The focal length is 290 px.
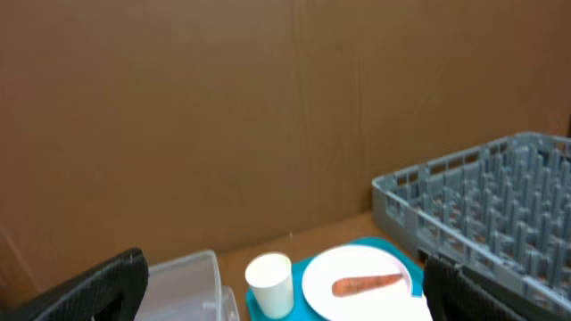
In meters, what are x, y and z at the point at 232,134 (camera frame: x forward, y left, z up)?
(0.608, 0.113, 0.057)

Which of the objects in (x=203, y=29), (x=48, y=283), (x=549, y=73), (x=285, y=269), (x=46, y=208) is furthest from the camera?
(x=549, y=73)

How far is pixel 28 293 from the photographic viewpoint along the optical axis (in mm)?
629

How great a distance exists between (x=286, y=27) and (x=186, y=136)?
0.968 ft

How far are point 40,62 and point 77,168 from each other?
0.198 m

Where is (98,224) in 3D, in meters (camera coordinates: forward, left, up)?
(0.609, 0.398, -0.133)

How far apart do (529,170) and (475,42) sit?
1.196ft

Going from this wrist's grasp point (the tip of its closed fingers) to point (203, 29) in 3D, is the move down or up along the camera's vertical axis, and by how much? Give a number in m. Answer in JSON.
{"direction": "up", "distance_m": 0.278}

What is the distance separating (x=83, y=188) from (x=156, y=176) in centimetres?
14.2

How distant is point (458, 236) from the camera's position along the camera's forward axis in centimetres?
44.8

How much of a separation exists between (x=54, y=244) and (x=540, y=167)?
111.7 cm

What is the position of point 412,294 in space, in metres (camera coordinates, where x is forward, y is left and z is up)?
(0.475, -0.209, -0.220)

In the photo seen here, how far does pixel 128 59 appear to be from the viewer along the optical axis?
0.523 m

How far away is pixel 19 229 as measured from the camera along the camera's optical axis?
58.0cm

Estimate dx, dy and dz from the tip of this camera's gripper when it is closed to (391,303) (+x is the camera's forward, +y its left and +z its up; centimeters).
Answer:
(36.7, -16.9, -19.5)

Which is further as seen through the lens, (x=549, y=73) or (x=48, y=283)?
(x=549, y=73)

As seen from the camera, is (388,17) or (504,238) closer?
(504,238)

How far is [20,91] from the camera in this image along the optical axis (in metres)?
0.504

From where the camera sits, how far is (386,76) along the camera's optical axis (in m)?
0.645

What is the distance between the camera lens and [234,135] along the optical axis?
2.002 feet

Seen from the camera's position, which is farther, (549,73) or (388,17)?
(549,73)

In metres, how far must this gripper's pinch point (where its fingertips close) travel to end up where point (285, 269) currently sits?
0.414

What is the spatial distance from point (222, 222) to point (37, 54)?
463 mm

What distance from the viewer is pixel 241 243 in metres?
0.697

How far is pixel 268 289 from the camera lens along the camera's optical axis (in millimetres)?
440

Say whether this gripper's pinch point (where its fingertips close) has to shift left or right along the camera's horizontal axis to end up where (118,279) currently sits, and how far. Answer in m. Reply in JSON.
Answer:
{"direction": "left", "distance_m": 0.045}

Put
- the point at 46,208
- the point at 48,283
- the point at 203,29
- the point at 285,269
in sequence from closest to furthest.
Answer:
the point at 285,269 < the point at 203,29 < the point at 46,208 < the point at 48,283
